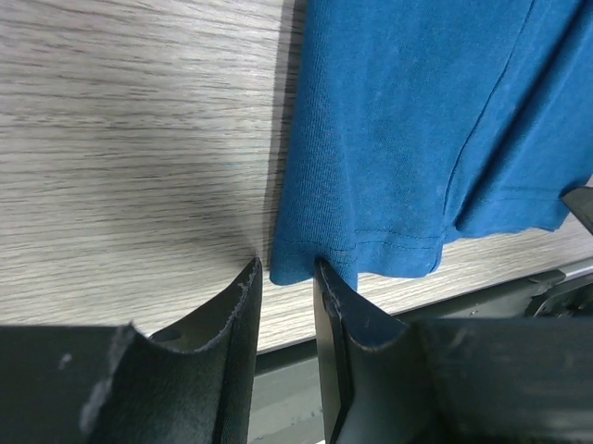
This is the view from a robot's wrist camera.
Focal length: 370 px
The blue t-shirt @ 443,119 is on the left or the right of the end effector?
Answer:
right
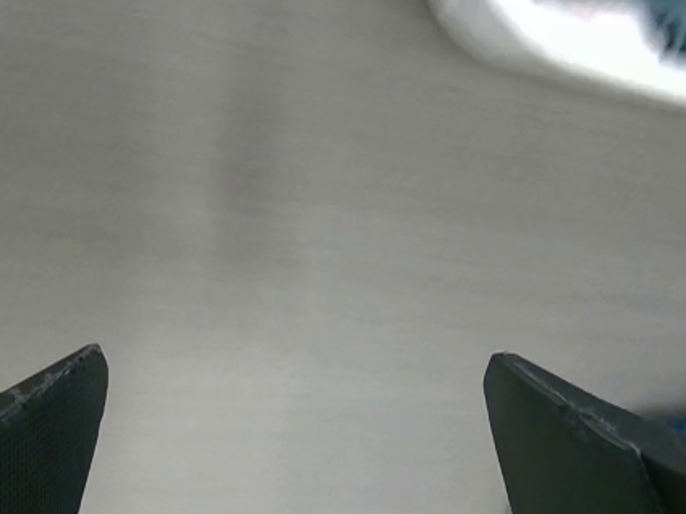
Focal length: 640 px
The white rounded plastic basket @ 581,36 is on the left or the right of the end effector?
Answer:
right
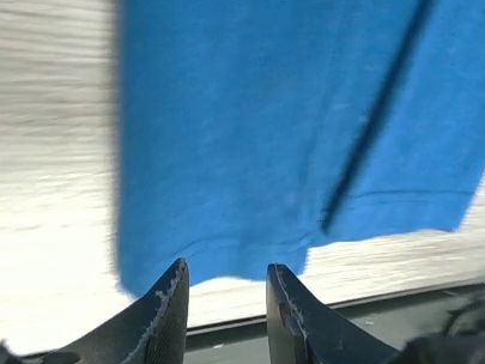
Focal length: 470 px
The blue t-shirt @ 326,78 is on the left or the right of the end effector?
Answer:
right
